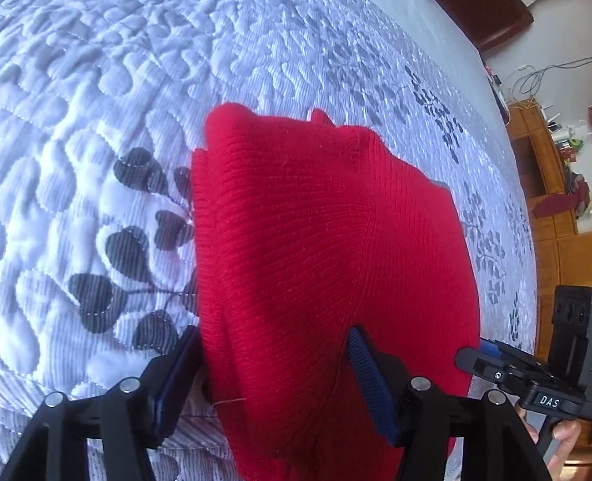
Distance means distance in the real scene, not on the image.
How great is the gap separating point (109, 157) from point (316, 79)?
18.5 cm

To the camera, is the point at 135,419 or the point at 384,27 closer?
the point at 135,419

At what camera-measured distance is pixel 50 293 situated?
73mm

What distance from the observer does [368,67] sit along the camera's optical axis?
0.980 ft

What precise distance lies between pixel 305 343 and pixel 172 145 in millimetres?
109

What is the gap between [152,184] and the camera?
111 millimetres

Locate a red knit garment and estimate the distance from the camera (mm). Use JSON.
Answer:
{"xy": [320, 243], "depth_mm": 122}

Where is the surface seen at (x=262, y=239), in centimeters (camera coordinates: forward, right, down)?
(10.5, -1.3, 0.0)

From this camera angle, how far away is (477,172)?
1.530ft

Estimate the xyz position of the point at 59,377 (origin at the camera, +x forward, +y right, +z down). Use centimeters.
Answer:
(6.7, -8.8, 5.1)

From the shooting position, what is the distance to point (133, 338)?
0.302ft

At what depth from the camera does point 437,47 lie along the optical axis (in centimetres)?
57.2

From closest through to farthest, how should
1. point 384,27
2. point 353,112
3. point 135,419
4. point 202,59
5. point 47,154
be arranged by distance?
point 135,419, point 47,154, point 202,59, point 353,112, point 384,27

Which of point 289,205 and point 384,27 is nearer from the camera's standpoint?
point 289,205

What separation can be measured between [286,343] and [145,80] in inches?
5.91

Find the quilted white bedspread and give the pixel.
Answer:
(47, 128)

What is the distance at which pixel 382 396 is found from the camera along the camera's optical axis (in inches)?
3.01

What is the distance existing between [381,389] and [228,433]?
70mm

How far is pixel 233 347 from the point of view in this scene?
0.327 feet
